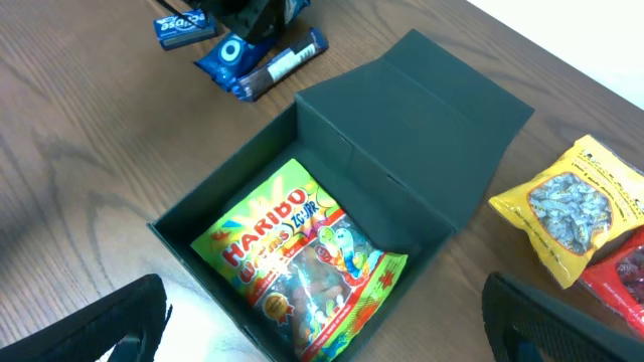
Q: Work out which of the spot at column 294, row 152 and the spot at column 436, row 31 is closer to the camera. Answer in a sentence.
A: Pretty sure it's the spot at column 294, row 152.
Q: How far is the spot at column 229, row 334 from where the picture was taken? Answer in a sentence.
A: Its depth is about 319 millimeters.
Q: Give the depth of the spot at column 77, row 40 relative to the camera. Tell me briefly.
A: 446 millimeters or so.
